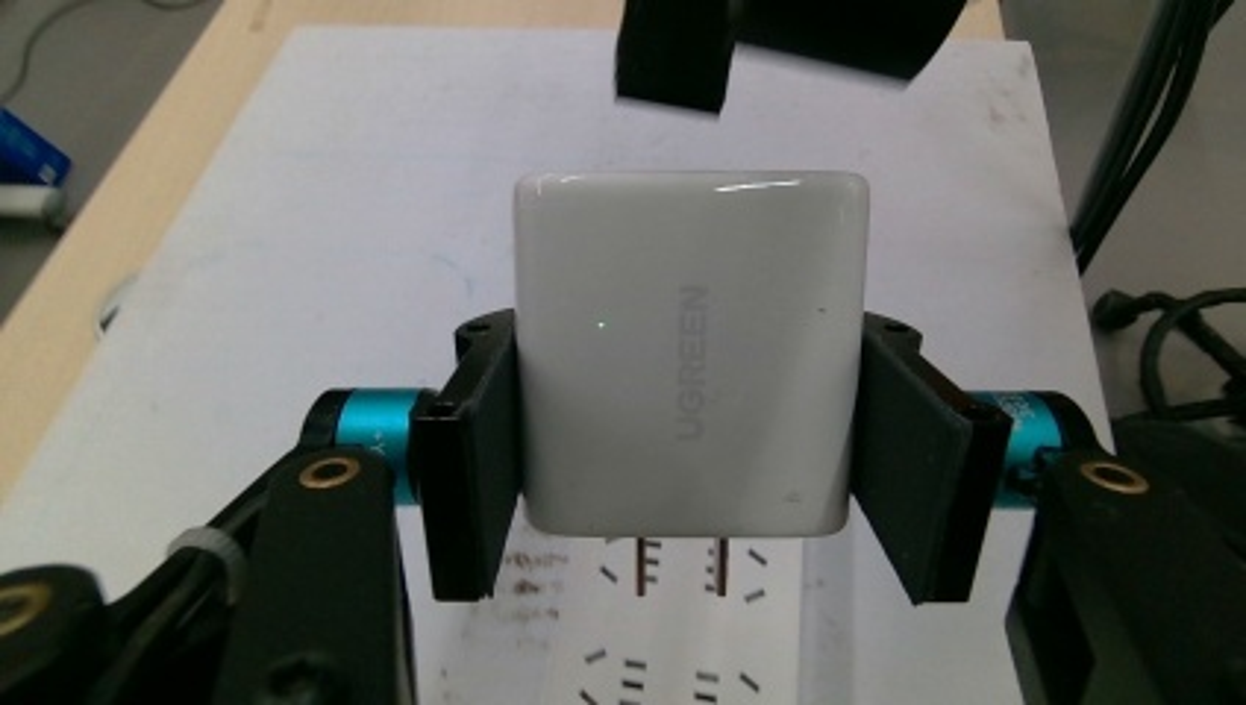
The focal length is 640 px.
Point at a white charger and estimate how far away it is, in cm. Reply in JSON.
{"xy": [689, 271], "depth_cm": 7.4}
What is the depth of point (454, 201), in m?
0.366
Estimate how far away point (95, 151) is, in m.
1.374
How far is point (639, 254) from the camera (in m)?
0.074
